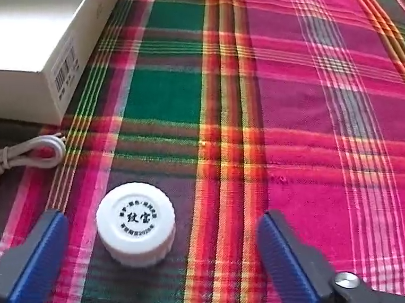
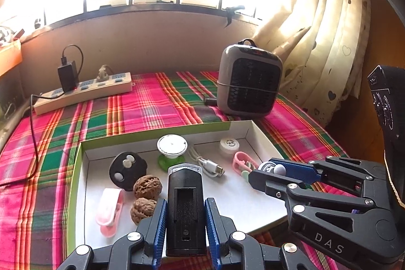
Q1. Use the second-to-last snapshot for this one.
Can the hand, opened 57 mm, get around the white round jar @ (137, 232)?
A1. yep

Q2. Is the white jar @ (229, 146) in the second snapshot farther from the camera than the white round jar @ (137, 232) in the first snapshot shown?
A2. yep

